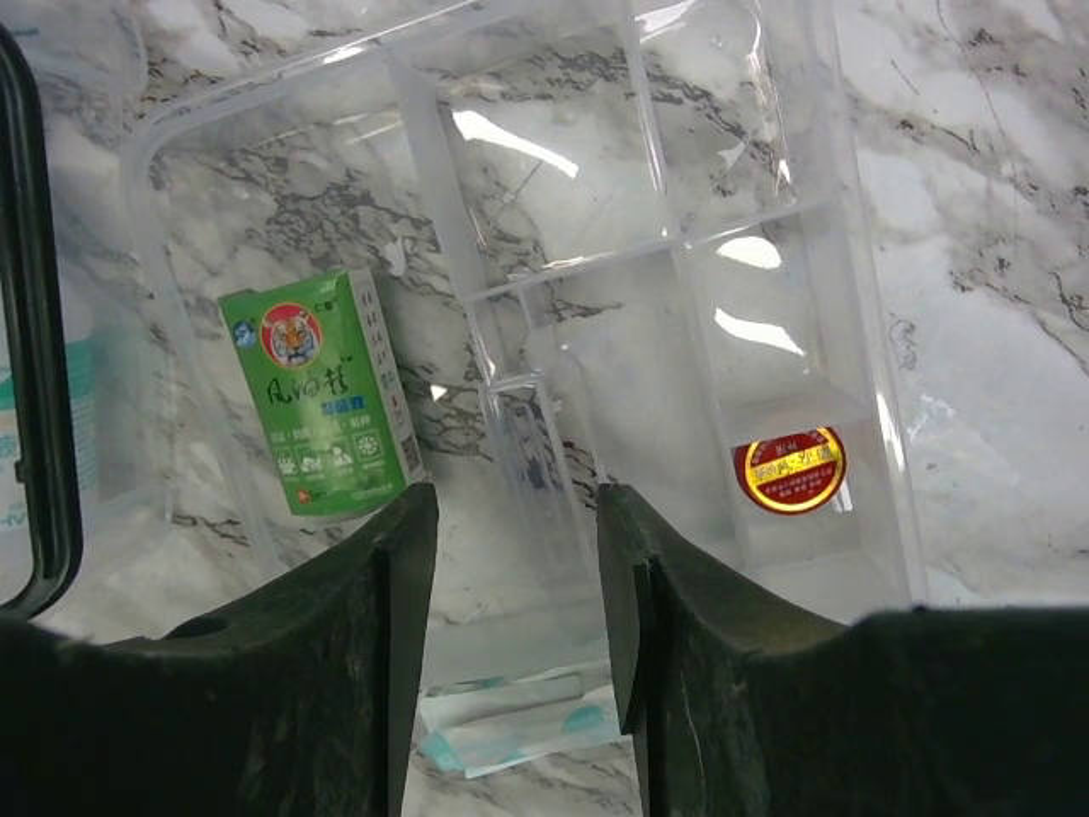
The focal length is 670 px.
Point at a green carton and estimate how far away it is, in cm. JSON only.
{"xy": [320, 392], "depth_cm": 15.8}
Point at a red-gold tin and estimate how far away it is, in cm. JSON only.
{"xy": [790, 468], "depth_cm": 16.1}
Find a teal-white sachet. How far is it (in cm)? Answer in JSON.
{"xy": [511, 741], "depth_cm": 18.4}
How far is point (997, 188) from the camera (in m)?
0.151
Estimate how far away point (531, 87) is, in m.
0.159
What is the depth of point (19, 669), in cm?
3.3
